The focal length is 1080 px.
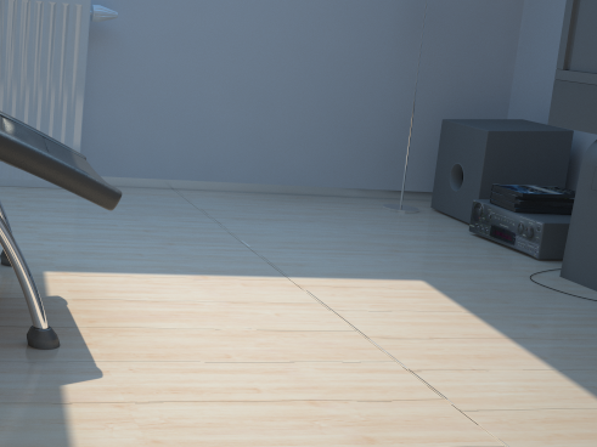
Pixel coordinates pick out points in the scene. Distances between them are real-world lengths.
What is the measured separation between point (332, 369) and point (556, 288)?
135 centimetres

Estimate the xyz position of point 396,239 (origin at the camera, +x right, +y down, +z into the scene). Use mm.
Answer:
(369, 62, 4131)

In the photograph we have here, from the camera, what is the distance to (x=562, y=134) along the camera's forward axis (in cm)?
461

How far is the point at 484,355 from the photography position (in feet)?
9.03

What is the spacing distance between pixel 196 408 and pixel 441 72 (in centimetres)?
323

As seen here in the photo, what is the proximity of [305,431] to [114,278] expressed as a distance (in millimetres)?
1151

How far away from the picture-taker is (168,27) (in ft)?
15.0

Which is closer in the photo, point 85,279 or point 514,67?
point 85,279

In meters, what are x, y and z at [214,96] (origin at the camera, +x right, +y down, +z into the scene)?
(-0.37, -0.56, 4.72)

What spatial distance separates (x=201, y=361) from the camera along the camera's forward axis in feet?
8.01

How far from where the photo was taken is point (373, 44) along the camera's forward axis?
4926mm

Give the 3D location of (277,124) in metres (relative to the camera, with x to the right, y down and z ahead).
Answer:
(-0.09, -0.44, 4.85)

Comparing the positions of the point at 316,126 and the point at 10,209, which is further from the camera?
the point at 316,126

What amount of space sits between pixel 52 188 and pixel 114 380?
7.61ft

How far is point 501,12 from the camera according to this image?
5.11m

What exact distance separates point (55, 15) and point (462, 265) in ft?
6.23

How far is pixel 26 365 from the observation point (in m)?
2.28

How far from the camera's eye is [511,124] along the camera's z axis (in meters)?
4.75

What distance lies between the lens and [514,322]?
3.11 meters

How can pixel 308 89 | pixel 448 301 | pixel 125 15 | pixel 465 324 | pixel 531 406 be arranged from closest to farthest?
1. pixel 531 406
2. pixel 465 324
3. pixel 448 301
4. pixel 125 15
5. pixel 308 89

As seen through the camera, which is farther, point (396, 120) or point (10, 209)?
point (396, 120)

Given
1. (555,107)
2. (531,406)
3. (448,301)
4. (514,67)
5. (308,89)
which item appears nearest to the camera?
(531,406)

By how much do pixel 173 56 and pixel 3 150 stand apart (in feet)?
7.69
